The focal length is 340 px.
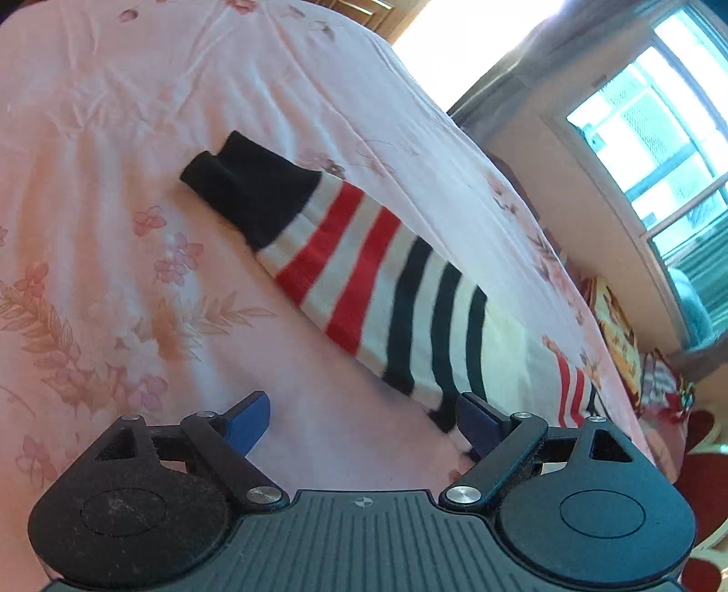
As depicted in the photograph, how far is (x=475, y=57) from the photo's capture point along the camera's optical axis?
6.327ft

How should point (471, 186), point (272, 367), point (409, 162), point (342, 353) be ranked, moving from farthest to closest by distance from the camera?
1. point (471, 186)
2. point (409, 162)
3. point (342, 353)
4. point (272, 367)

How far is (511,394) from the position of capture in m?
0.26

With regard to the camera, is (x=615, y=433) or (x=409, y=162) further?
(x=409, y=162)

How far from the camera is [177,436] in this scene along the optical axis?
0.08m

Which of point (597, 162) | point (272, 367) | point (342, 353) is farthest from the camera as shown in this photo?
point (597, 162)

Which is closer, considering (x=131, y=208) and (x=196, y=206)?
(x=131, y=208)

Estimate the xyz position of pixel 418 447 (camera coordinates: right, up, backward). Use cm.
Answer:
(3.1, -7.5, -18.5)

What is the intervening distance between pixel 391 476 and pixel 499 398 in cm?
12.2

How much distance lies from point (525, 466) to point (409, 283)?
16.3 centimetres

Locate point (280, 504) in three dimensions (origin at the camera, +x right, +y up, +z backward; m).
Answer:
(-0.017, -0.038, -0.060)

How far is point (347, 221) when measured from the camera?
21.6cm

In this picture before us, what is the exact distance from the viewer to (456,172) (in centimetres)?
41.1

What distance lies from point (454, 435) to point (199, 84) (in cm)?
33.5

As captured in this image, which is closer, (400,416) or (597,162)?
(400,416)

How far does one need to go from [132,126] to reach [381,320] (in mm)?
214

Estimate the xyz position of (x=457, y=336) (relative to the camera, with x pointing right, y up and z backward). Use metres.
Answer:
(0.065, -0.014, -0.236)

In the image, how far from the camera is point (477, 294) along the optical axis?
0.28m

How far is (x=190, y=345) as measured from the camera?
0.451ft

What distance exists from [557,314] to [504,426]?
357 millimetres

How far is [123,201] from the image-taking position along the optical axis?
0.468 ft

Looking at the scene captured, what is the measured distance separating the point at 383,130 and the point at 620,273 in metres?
1.78

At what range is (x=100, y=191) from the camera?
0.14m
